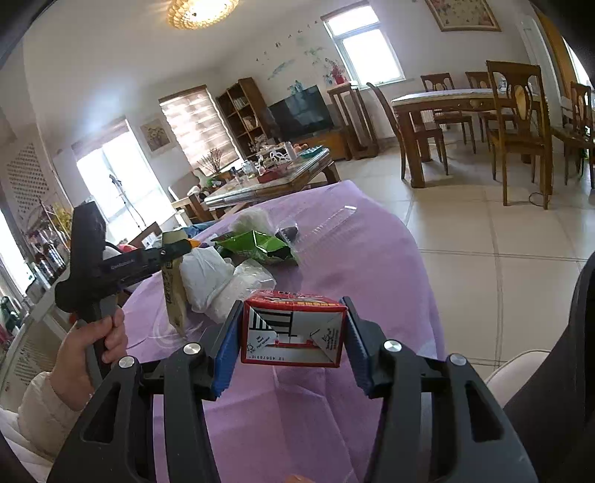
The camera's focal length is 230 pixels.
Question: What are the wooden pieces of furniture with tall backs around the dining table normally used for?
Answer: They are chairs, used for sitting on.

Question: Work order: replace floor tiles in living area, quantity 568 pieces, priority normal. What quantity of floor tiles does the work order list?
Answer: 568 pieces

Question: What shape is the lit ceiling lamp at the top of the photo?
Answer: The ceiling lamp is round.

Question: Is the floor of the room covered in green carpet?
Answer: No, the floor is covered in pale tiles.

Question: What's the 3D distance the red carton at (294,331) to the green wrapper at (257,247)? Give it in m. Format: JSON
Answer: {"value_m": 0.21}

